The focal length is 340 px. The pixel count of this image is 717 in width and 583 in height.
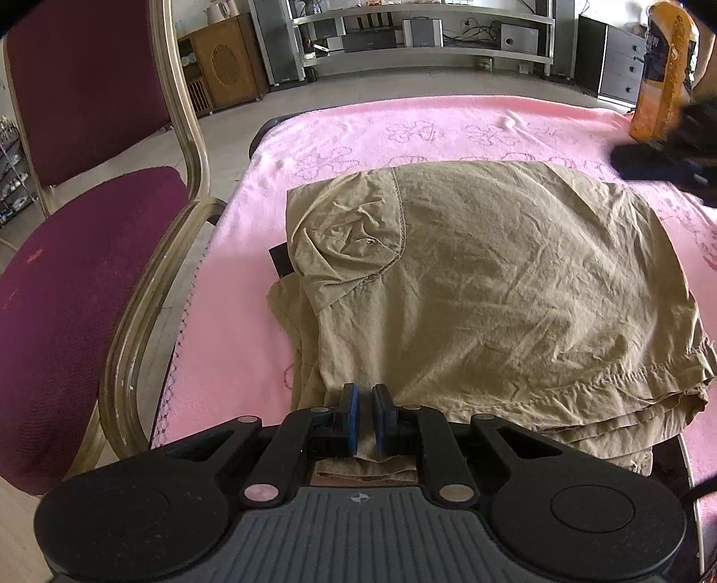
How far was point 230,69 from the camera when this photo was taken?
4.806 feet

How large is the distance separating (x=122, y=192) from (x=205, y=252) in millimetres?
172

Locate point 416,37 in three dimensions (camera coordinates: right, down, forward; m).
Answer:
(0.320, -1.651, 1.428)

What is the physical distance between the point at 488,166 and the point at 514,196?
31mm

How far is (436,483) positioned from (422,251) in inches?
5.19

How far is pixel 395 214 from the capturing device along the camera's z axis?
182mm

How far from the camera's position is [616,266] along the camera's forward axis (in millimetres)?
165

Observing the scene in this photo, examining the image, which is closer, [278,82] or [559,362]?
[559,362]

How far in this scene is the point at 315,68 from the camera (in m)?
1.707

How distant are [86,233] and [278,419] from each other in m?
0.308

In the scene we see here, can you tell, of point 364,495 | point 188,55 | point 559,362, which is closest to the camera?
point 364,495

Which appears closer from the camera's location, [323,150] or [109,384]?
[109,384]

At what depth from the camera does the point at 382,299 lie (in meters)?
0.169

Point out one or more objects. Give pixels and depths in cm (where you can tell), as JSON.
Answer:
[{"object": "khaki garment", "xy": [493, 278], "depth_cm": 16.0}, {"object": "pink blanket", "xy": [448, 130], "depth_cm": 35.1}, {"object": "orange bag", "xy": [663, 76]}]

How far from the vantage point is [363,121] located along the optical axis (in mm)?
388

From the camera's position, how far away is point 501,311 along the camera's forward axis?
0.154 m

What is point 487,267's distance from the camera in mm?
163

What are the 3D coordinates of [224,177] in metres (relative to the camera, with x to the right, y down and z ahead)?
(-0.549, -0.569, 1.177)
